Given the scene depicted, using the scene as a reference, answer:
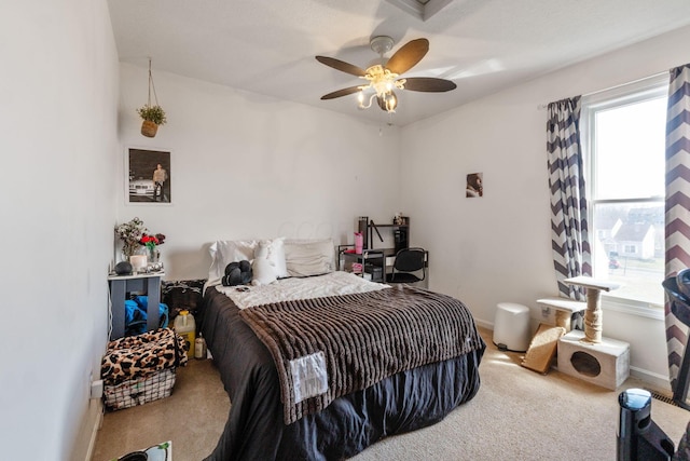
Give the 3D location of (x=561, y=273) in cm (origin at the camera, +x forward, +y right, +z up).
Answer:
(288, 207, -41)

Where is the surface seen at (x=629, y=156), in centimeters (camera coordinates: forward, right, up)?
(259, 245, 64)

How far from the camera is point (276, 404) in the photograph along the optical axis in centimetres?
143

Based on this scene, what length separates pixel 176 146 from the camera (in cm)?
309

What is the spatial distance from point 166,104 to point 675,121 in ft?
14.3

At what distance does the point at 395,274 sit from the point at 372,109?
226 centimetres

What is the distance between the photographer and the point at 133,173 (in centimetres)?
288

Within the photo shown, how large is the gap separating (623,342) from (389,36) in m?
3.16

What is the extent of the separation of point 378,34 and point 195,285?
2.90 m

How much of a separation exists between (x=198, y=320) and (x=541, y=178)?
371 cm

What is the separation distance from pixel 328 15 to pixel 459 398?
111 inches

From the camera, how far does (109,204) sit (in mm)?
2373

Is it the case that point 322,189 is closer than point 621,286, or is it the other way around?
point 621,286

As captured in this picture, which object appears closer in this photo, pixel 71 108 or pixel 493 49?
pixel 71 108

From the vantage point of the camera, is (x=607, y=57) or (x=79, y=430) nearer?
(x=79, y=430)

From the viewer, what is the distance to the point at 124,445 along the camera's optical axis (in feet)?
5.58

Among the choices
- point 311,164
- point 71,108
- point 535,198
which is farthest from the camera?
point 311,164

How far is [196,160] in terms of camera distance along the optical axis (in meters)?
3.20

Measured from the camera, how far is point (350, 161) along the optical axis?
4.30 meters

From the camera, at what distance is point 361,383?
65.9 inches

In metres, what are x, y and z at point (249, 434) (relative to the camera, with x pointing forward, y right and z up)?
(1.43, -0.45, -0.97)

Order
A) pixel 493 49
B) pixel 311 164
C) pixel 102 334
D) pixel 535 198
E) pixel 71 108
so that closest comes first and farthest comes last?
pixel 71 108
pixel 102 334
pixel 493 49
pixel 535 198
pixel 311 164

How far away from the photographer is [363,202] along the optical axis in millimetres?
4434
